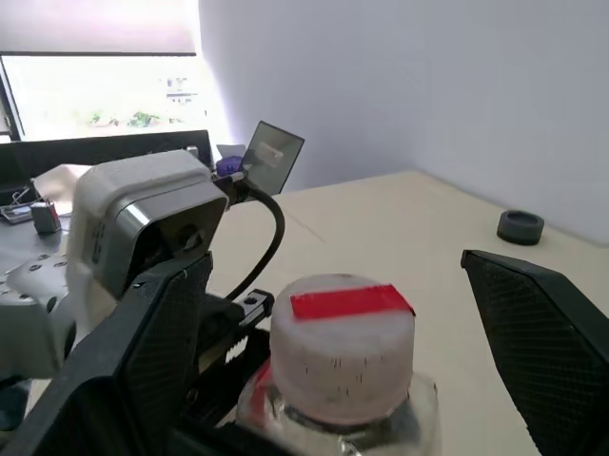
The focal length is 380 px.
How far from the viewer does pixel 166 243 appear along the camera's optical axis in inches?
5.44

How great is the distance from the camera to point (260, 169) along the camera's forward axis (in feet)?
3.324

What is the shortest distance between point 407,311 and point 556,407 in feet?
0.118

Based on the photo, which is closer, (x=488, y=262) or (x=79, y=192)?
(x=488, y=262)

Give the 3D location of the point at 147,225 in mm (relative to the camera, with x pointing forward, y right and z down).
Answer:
(124, -50, 0)

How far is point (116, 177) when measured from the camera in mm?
128

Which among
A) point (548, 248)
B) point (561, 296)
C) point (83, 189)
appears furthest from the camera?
point (548, 248)

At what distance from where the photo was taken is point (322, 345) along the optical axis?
3.27 inches

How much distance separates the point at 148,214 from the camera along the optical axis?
4.93 inches

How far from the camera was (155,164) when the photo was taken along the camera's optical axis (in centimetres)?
13.8

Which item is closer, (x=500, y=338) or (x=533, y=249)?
(x=500, y=338)

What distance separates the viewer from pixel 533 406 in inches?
2.90

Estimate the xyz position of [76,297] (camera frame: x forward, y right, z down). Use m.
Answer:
(0.162, -0.097, 0.031)

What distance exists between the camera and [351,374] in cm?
8.3

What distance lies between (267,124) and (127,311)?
1002 mm

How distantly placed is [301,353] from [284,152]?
91.1 cm

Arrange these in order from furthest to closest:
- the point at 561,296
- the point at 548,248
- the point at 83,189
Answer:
the point at 548,248, the point at 83,189, the point at 561,296

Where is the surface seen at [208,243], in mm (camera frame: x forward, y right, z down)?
(160, -38, 7)

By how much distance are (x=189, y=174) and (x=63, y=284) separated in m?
0.122

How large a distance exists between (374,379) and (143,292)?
54 millimetres

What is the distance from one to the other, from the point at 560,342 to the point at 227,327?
12.8 cm

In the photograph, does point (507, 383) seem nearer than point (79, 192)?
Yes

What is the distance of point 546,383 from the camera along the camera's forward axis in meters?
0.070
